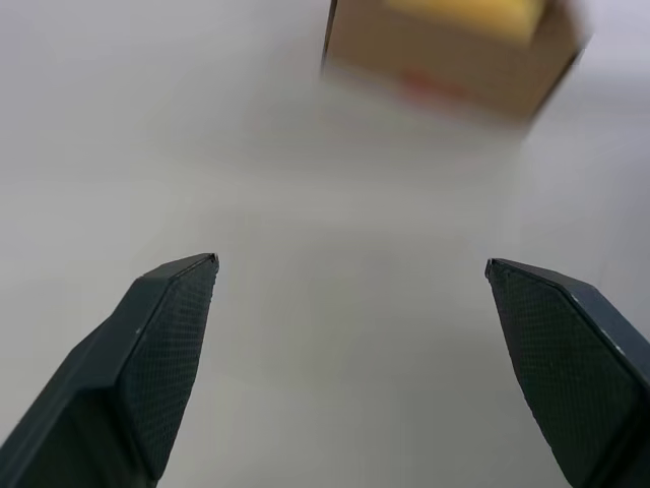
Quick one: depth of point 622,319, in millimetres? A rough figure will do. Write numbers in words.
Sixty-five millimetres.
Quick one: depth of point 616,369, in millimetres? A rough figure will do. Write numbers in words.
Fifty-nine millimetres.
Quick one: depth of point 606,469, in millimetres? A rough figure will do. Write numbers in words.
Sixty-one millimetres.
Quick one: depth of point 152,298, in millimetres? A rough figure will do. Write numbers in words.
Sixty-eight millimetres.
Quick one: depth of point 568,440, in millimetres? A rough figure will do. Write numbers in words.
Sixty-nine millimetres.
